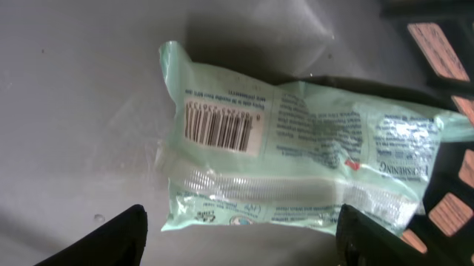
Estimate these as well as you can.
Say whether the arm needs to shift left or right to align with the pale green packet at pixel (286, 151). For the pale green packet, it's right.
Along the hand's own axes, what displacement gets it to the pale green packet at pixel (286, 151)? It's 1.9 cm right, 2.8 cm up and 0.5 cm forward in the gripper's frame.
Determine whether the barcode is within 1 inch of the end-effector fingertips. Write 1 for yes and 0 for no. 0
